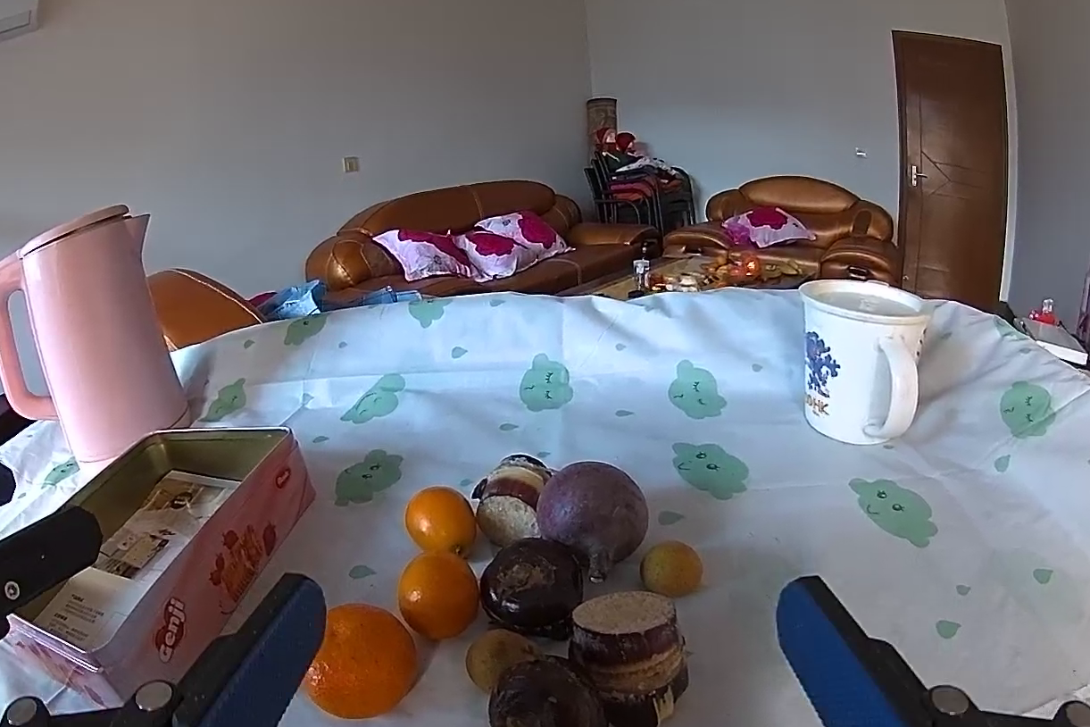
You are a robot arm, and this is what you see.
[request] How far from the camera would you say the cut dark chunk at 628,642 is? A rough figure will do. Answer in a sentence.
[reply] The estimated depth of the cut dark chunk at 628,642 from the camera is 17 centimetres.
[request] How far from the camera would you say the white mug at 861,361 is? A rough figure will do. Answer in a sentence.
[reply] The estimated depth of the white mug at 861,361 from the camera is 31 centimetres.
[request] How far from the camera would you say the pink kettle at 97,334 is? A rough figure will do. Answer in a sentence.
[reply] The estimated depth of the pink kettle at 97,334 from the camera is 35 centimetres.
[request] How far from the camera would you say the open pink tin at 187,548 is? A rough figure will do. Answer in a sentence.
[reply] The estimated depth of the open pink tin at 187,548 from the camera is 21 centimetres.
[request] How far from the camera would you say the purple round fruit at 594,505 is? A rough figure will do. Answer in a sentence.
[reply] The estimated depth of the purple round fruit at 594,505 from the camera is 24 centimetres.
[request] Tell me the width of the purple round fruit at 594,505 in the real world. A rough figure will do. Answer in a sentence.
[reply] A grasp on the purple round fruit at 594,505 requires a jaw opening of about 5 centimetres.
